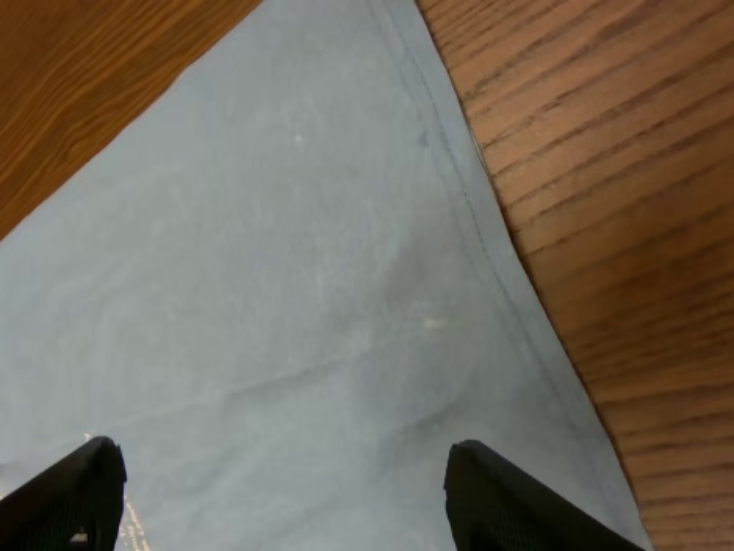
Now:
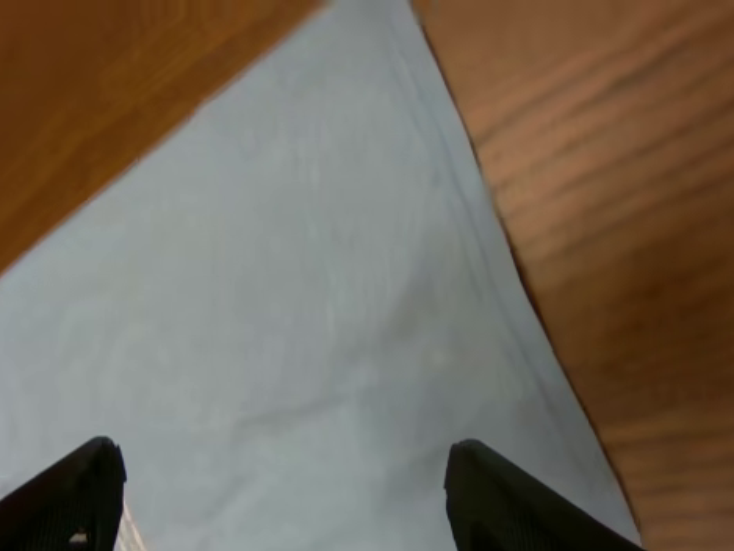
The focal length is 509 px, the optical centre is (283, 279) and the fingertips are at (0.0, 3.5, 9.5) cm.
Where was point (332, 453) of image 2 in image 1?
[324, 423]
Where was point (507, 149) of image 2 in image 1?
[496, 104]
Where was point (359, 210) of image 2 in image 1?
[345, 173]
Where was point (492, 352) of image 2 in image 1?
[483, 316]
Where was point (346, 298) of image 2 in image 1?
[334, 263]
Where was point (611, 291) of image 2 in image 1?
[603, 248]
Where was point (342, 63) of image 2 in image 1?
[324, 20]
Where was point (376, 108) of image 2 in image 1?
[361, 66]
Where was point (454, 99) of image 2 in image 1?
[441, 53]
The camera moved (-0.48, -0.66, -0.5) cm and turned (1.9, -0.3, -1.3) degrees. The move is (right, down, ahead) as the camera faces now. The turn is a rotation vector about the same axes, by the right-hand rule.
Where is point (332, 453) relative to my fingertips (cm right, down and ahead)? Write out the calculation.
In image 1: (324, 423)
Lens distortion: small
Without the rotation = (324, 423) rotated by (-1.9, 0.3, 1.3) degrees = (324, 442)
Parallax in y = 442 - 453 = -11 px
Pixels from centre = 442 - 279 = 163 px
Depth = (focal length * move down - pixels from centre * move ahead) / parallax = (509 * (-0.66) - 163 * (-0.5)) / (-11) = (-335.94 - (-81.5)) / (-11) = -254.44 / (-11) = 23.1 cm
Right of the camera = (x - centre x) * depth / focal length = (332 - 283) * 23.1 / 509 = 2.2 cm
Down from the camera = (y - centre y) * depth / focal length = (453 - 279) * 23.1 / 509 = 7.9 cm
Offset = (right, down, depth) - fingertips = (2.2, 7.9, 23.1) - (0.0, 3.5, 9.5) = (2.2, 4.4, 13.6) cm
Would closing now pinch that exact spot? no
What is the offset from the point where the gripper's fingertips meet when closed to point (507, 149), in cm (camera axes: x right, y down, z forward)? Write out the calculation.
In image 1: (496, 104)
Lens distortion: small
Without the rotation = (496, 104) rotated by (-1.9, 0.3, 1.3) degrees = (501, 127)
Parallax in y = 127 - 149 = -22 px
Pixels from centre = 127 - 279 = -152 px
Depth = (focal length * move down - pixels from centre * move ahead) / parallax = (509 * (-0.66) - (-152) * (-0.5)) / (-22) = (-335.94 - 76) / (-22) = -411.94 / (-22) = 18.7 cm
Right of the camera = (x - centre x) * depth / focal length = (507 - 283) * 18.7 / 509 = 8.2 cm
Down from the camera = (y - centre y) * depth / focal length = (149 - 279) * 18.7 / 509 = -4.8 cm
Offset = (right, down, depth) - fingertips = (8.2, -4.8, 18.7) - (0.0, 3.5, 9.5) = (8.2, -8.3, 9.2) cm
Would closing now pinch that exact spot? no
